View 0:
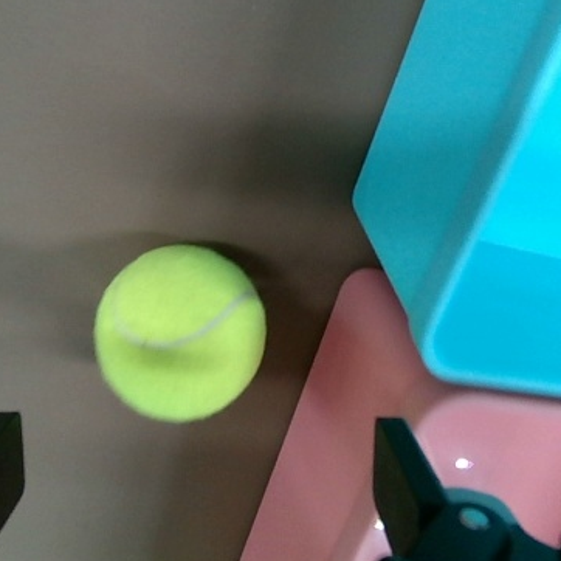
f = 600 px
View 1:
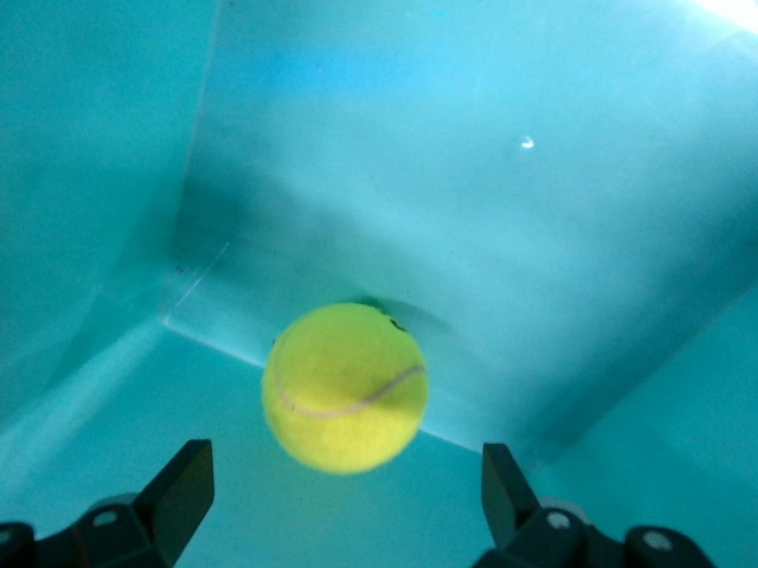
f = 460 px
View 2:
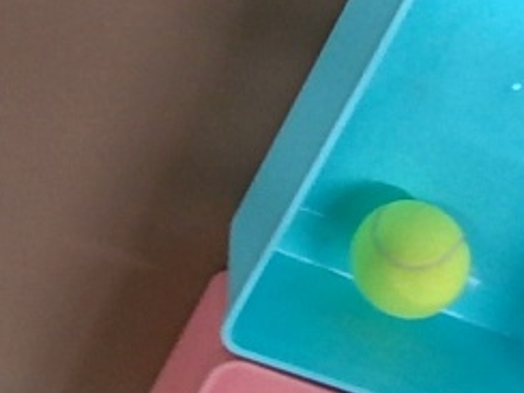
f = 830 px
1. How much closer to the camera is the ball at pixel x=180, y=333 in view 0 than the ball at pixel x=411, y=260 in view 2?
23.8 centimetres
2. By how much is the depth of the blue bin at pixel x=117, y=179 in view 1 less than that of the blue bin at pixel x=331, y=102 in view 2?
24.9 centimetres
